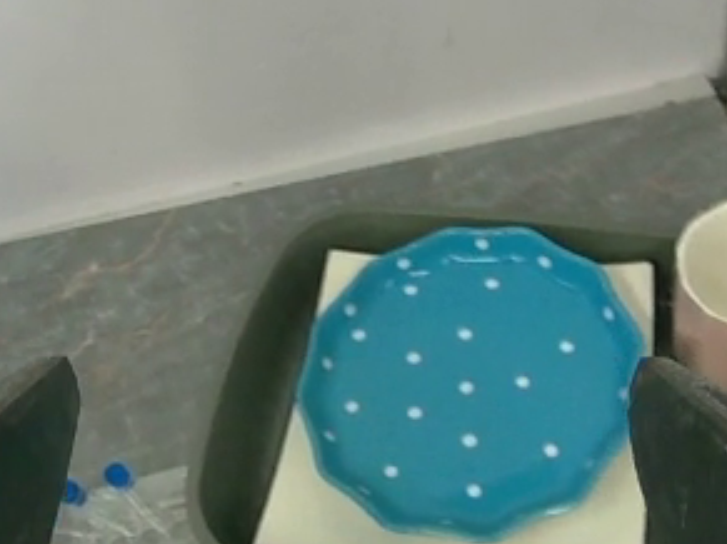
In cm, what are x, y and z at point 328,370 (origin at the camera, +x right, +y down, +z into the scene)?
(-2.1, 5.9, 59.1)

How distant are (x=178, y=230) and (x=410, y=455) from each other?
289mm

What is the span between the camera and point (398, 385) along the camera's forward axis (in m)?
0.577

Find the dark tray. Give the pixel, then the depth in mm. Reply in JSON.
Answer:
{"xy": [223, 437], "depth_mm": 577}

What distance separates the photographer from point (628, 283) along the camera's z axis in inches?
23.10

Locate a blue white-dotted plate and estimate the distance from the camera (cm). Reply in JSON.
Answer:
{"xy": [473, 375], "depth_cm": 57.0}

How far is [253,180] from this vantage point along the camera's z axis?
76.0cm

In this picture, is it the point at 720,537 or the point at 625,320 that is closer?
the point at 720,537

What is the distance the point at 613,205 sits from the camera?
2.253ft

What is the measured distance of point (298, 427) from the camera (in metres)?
0.594

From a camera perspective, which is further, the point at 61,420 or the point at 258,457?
the point at 258,457

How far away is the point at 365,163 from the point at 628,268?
23.6 centimetres

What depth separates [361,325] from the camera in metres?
0.605

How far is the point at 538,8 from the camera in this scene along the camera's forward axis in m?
0.682

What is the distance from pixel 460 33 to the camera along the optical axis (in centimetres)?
69.1

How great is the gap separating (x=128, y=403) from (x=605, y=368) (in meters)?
0.318

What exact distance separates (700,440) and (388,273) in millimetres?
497

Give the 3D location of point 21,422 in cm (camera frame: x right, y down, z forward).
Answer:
(-4.4, 1.9, 12.6)

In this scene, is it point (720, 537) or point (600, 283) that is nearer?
point (720, 537)
